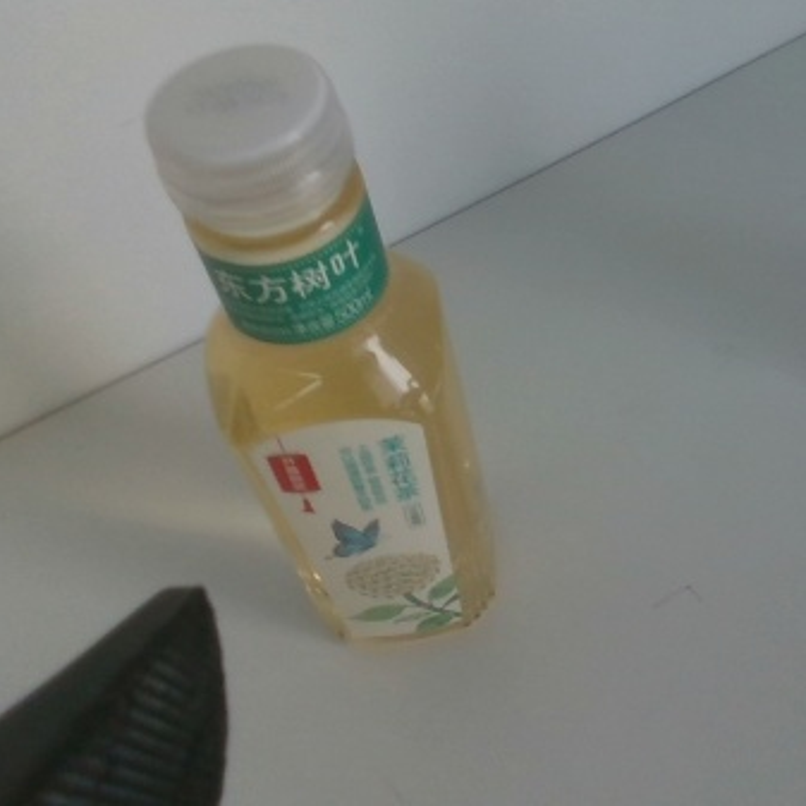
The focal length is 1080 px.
The side offset from the fingertips to the bottle @ (331, 367) works out to 4.9 centimeters to the left.
Measured along the approach axis, the fingertips are short of the bottle @ (331, 367) by 13.3 centimeters.
